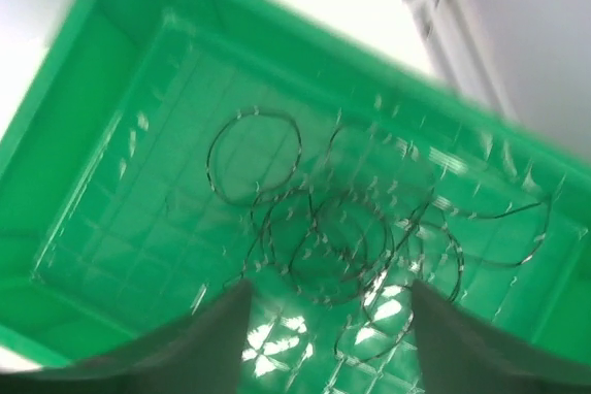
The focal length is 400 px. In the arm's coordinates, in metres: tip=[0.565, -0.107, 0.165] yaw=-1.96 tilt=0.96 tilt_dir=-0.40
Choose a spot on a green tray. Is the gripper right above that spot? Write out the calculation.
Green tray: pixel (118, 233)
Where the gripper would land: (329, 287)
Error right in the picture ≈ -0.156 m
Error up in the picture ≈ 0.039 m
Picture right, in the arm's axes = (cos(yaw), sin(yaw)) = (cos(-1.96), sin(-1.96)) = (-0.379, -0.925)
Picture up, in the arm's axes = (-sin(yaw), cos(yaw)) = (0.925, -0.379)
Move = error right × picture right + error up × picture up = -0.156 × (-0.379, -0.925) + 0.039 × (0.925, -0.379) = (0.095, 0.130) m
Goal = tip + move = (0.565, -0.107) + (0.095, 0.130) = (0.660, 0.023) m
Distance to move = √(0.095² + 0.130²) = 0.161 m
Lined up (within 0.02 m)? 0.161 ≥ 0.02, so no
